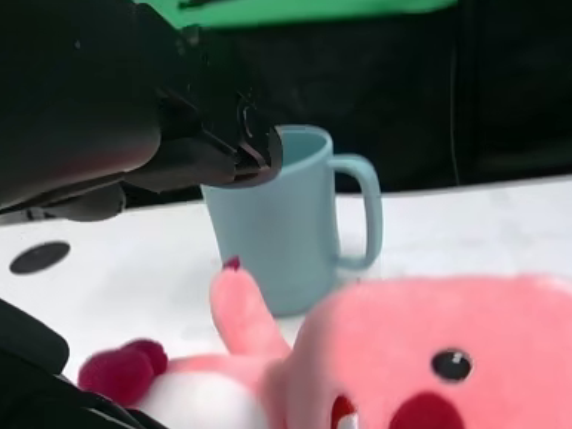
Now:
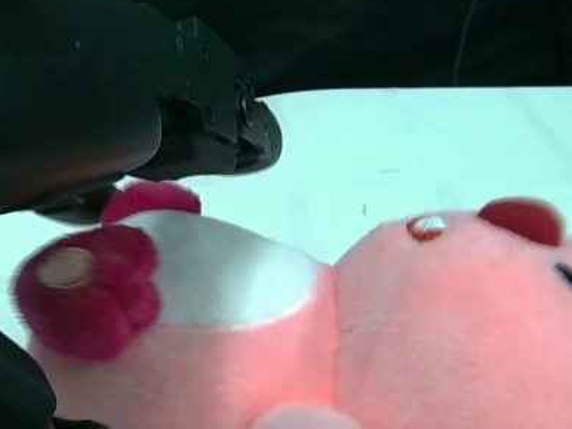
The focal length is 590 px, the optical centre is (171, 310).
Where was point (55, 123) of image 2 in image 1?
on the gripper
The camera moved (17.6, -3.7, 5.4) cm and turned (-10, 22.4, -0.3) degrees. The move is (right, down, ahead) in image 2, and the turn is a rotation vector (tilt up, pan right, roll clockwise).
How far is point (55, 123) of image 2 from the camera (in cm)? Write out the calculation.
Same point in image 1: it moves with the camera, so can't triangulate
Depth ~ 7.4 cm
